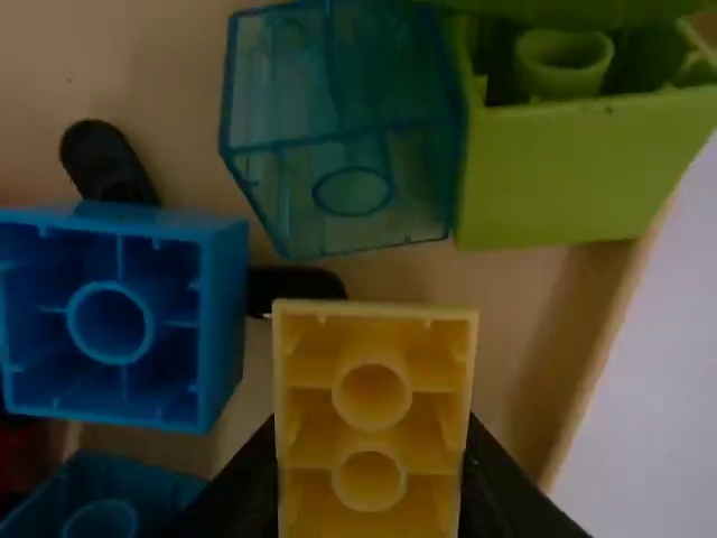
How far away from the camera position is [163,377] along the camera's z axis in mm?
75

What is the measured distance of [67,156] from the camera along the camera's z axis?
8.0cm

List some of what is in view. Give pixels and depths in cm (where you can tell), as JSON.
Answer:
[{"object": "clear teal block", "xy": [342, 135]}, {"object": "yellow block", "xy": [372, 430], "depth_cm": 7.0}, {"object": "blue block", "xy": [118, 319], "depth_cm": 7.2}]

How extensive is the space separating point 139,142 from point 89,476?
0.08 m

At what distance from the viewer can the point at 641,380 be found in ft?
0.32

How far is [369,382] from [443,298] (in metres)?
0.03

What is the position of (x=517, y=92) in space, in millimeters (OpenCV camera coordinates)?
(21, -26, 61)

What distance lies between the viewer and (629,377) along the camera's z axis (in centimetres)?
9.6

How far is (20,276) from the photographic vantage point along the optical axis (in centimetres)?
6.6

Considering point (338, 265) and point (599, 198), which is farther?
point (338, 265)

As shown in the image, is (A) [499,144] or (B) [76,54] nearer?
(A) [499,144]

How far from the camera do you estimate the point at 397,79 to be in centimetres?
6.1

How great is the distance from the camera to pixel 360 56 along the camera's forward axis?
6.4cm

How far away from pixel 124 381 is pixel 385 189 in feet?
0.17

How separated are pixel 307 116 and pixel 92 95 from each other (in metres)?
0.05

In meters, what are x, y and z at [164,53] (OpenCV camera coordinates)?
(-0.038, -0.041, 0.081)

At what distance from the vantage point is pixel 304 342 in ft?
0.24
